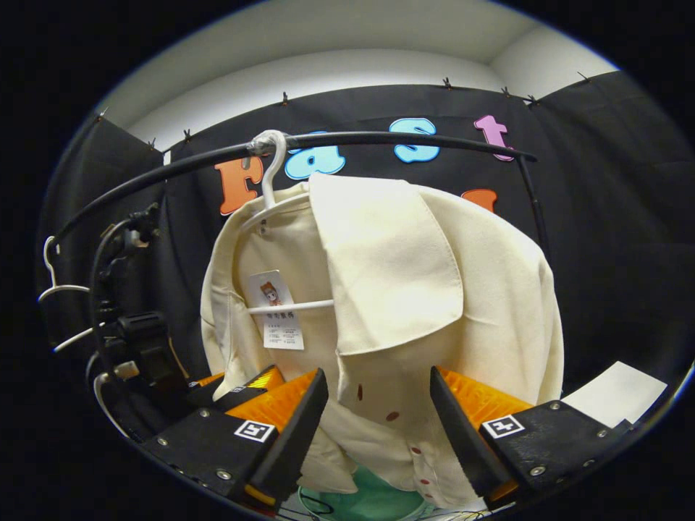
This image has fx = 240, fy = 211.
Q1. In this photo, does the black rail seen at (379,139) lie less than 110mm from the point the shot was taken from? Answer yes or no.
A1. no

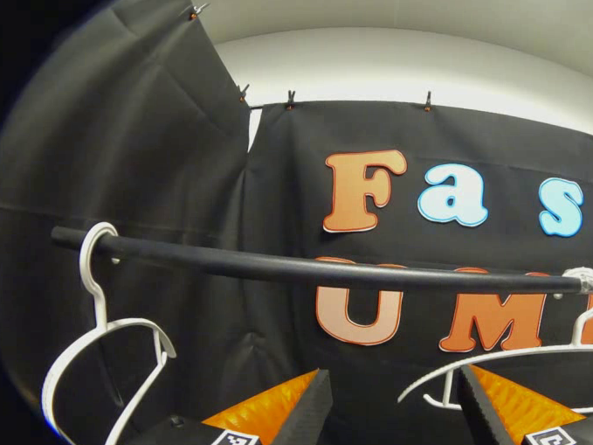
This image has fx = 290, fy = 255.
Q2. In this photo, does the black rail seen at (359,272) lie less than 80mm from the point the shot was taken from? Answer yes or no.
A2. no

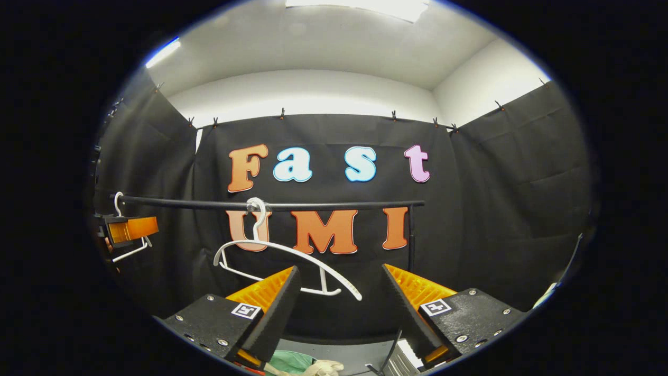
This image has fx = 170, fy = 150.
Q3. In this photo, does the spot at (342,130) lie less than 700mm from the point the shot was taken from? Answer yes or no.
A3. no

